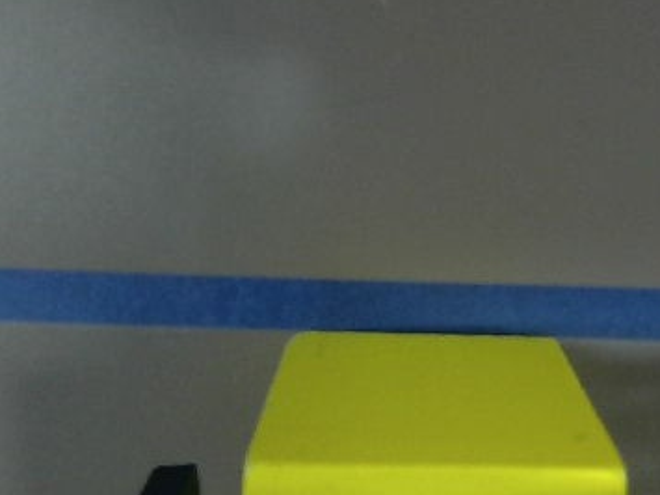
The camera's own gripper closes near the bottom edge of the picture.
Input: How far must I translate sideways so my jaws align with the block at [432, 473] in millimetres?
Output: left by 7 millimeters
Input: Which one, up or down in the camera frame, makes the tool point straight at the block at [432, 473]?
Output: up
